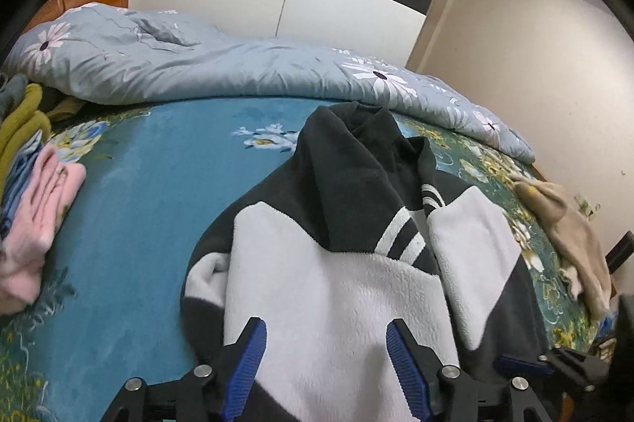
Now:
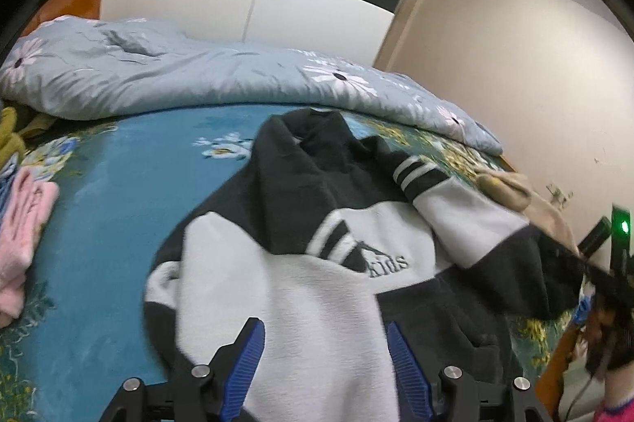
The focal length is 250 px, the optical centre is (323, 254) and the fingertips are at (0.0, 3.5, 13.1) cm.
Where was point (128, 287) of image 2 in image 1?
[162, 279]
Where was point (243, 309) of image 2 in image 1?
[296, 309]
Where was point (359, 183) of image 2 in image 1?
[406, 184]
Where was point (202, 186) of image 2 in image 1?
[245, 176]
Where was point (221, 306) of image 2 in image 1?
[273, 305]
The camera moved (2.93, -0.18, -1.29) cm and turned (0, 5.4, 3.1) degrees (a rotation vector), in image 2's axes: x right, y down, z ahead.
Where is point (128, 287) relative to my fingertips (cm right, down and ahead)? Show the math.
Match in image 1: (162, 279)
Lens distortion: too large to triangulate
Depth ≈ 17.6 cm
Right of the camera ≈ -17.9 cm
Down from the camera ≈ 3.0 cm
Offset = (right, down, depth) - fingertips = (-17.9, 3.0, 17.6) - (0.0, 3.5, 13.1) = (-17.9, -0.5, 4.5) cm
If I closed now, would that point be between the fingertips? no
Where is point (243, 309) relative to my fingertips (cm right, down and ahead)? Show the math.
Match in image 1: (296, 309)
Lens distortion: too large to triangulate
Depth ≈ 15.7 cm
Right of the camera ≈ -5.3 cm
Down from the camera ≈ 3.7 cm
Offset = (right, down, depth) - fingertips = (-5.3, 3.7, 15.7) - (0.0, 3.5, 13.1) = (-5.3, 0.2, 2.6) cm
If I closed now, would that point be between the fingertips? no
